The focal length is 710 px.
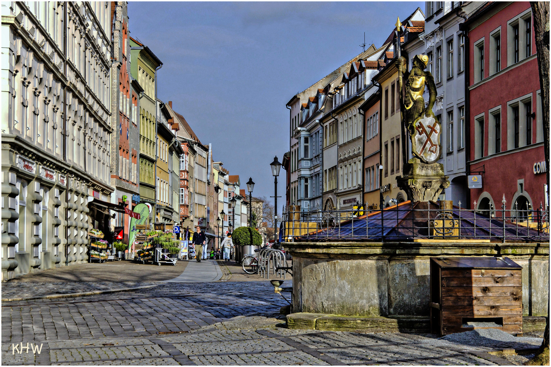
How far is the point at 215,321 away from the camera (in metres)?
11.7

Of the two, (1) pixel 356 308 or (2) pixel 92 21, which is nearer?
(1) pixel 356 308

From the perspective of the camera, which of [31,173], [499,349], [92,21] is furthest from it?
[92,21]

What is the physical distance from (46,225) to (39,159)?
3375 mm

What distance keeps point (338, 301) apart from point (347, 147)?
47695 mm

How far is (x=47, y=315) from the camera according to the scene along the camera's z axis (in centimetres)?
1236

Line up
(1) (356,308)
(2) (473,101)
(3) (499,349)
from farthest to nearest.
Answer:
(2) (473,101)
(1) (356,308)
(3) (499,349)

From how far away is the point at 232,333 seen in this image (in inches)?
378

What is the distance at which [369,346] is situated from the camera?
828cm

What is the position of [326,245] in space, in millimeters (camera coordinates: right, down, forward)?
(696, 854, 9703)

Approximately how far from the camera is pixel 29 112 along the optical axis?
2311 cm

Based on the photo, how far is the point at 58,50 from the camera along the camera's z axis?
27609mm

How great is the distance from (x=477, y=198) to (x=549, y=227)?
75.1 ft

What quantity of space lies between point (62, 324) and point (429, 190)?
20.7 feet

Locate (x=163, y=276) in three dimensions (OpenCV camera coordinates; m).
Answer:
(-3.95, 3.30, 25.05)

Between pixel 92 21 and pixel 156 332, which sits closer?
pixel 156 332

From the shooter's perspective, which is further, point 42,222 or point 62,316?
point 42,222

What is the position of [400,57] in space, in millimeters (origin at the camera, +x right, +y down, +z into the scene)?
(2351, -2370, 13305)

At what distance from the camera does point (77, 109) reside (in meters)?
32.7

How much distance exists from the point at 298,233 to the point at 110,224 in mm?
31636

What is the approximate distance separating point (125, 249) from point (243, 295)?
24.1 metres

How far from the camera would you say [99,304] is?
14.7 metres

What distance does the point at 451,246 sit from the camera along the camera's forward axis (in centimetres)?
948
